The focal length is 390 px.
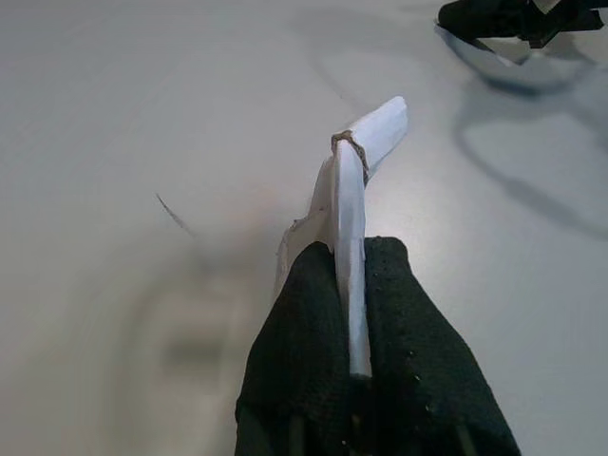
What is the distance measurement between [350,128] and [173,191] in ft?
0.448

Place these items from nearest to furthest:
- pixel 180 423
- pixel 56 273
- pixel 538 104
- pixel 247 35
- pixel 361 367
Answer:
1. pixel 361 367
2. pixel 180 423
3. pixel 56 273
4. pixel 538 104
5. pixel 247 35

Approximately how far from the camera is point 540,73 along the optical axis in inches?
9.59

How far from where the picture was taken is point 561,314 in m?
0.157

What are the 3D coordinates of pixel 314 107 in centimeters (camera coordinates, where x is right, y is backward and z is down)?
(0.5, -23.6, -7.1)

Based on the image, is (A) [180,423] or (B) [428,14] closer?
(A) [180,423]

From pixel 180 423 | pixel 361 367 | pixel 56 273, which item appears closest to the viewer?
pixel 361 367

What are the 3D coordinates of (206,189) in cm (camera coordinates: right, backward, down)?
(-5.2, -20.3, -1.9)

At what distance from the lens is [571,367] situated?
0.477ft

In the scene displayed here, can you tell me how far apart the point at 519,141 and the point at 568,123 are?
0.034 metres

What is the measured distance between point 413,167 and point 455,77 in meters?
0.085

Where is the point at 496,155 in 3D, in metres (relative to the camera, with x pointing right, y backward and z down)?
(0.101, -0.207, -0.037)

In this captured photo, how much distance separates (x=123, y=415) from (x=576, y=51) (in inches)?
12.83

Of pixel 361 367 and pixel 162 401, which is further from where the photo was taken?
pixel 162 401

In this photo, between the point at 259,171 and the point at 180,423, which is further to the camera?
the point at 259,171

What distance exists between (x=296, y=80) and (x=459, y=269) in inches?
6.22

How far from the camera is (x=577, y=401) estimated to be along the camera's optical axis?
0.139m

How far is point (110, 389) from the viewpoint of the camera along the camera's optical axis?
0.490 feet

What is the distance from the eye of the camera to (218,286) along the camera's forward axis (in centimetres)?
17.2

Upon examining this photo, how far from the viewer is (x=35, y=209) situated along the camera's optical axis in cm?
20.2

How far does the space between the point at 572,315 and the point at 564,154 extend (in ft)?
0.306

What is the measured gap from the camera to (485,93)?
0.236 metres

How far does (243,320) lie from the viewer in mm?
163
